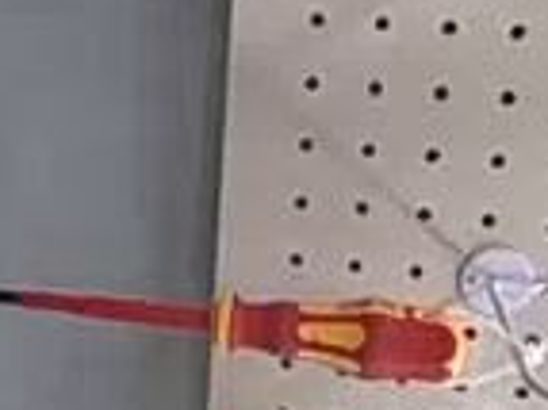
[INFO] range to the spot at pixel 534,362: 42.2 centimetres.
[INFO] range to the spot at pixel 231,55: 38.8 centimetres.
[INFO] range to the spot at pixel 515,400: 43.0 centimetres.
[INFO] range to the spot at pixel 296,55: 38.6 centimetres.
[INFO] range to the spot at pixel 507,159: 39.3 centimetres.
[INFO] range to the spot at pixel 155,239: 45.6 centimetres.
